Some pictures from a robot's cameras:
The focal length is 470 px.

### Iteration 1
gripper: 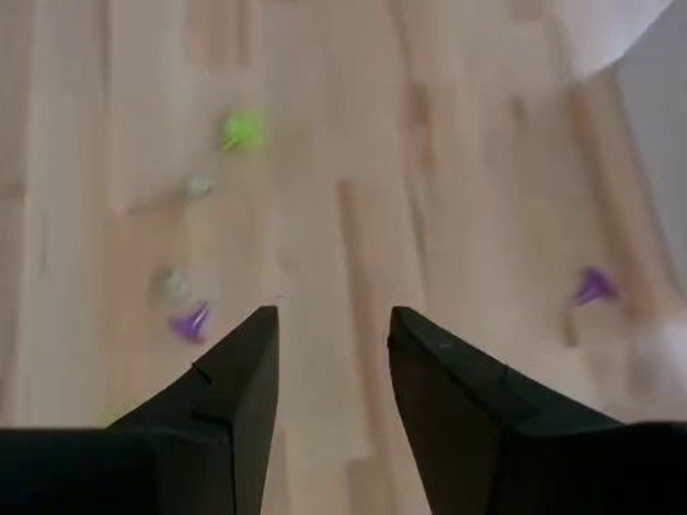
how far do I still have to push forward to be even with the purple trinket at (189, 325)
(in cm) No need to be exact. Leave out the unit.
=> 12
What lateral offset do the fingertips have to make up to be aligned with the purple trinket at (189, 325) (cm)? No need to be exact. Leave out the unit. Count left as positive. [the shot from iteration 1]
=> +7

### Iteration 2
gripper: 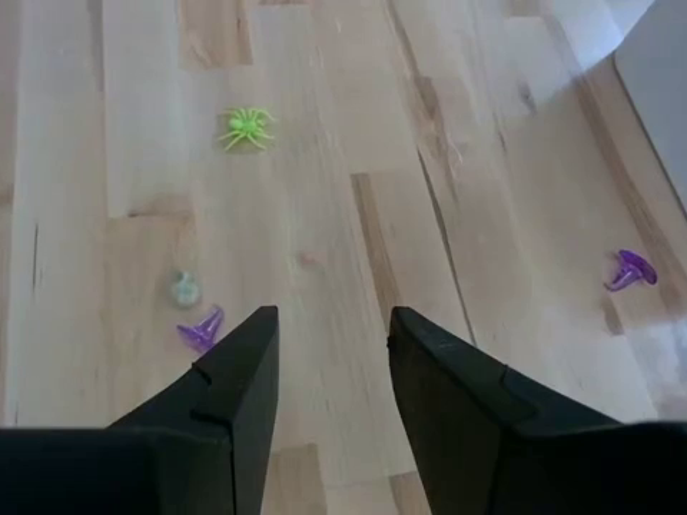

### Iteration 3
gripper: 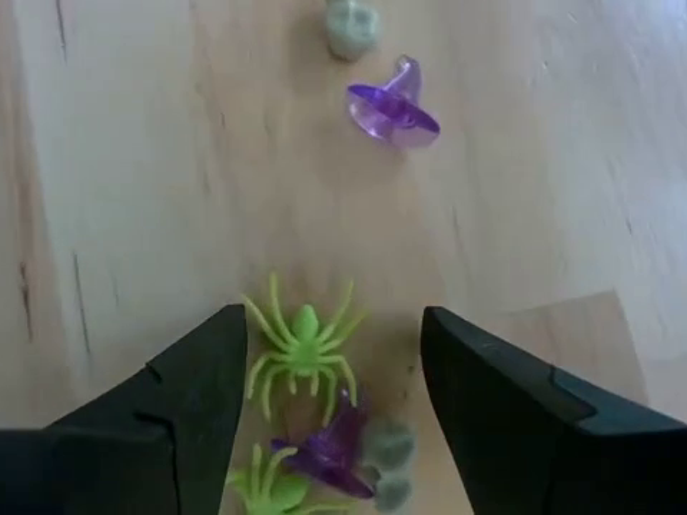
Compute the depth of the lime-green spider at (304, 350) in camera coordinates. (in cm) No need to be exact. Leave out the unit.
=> 10
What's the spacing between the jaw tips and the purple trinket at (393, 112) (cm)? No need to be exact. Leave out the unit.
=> 6
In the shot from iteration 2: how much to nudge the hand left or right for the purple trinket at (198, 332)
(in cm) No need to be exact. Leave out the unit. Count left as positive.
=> +6

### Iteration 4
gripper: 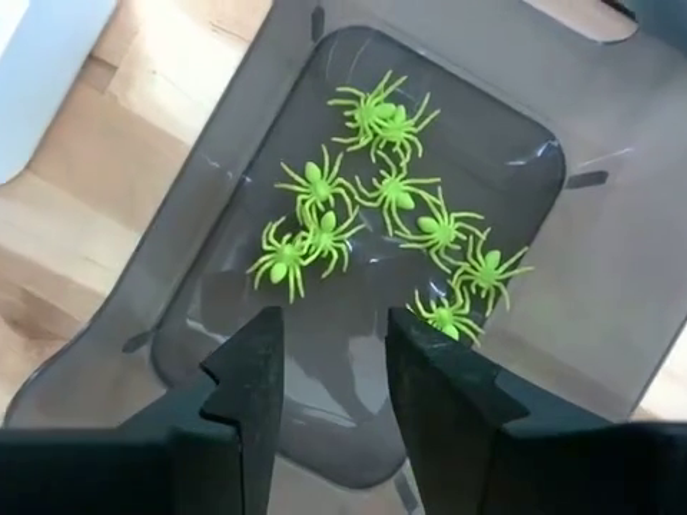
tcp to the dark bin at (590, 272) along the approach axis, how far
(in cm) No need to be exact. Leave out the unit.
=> 8
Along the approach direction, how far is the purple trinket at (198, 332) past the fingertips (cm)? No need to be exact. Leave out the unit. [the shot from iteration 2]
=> 10
